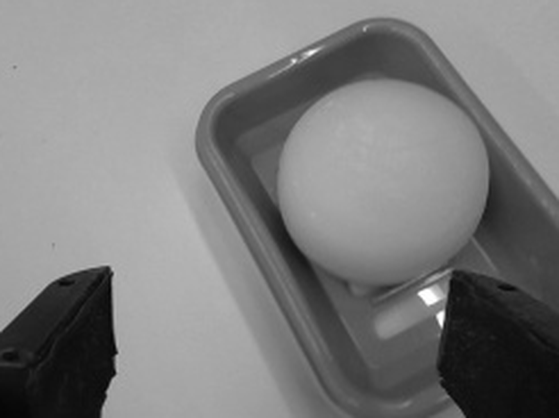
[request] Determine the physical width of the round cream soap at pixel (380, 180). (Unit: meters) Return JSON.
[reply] {"value_m": 0.063}
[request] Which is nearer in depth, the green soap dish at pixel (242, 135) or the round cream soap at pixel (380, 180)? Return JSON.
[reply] {"value": "round cream soap"}
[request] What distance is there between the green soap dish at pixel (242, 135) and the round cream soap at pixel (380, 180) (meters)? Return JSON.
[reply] {"value_m": 0.063}
